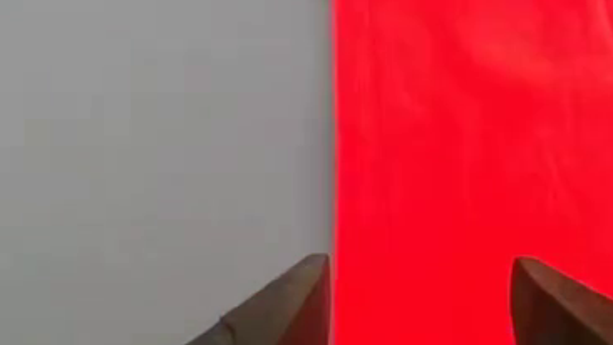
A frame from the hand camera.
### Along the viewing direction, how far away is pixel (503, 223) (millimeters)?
~165mm

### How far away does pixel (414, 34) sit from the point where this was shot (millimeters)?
~199mm

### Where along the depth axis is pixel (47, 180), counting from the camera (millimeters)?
~184mm

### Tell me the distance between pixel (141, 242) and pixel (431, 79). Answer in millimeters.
~109mm

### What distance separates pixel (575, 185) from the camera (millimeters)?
~169mm

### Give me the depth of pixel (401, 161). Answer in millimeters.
~177mm

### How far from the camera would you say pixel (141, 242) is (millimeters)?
~171mm

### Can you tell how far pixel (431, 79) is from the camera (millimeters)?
~190mm

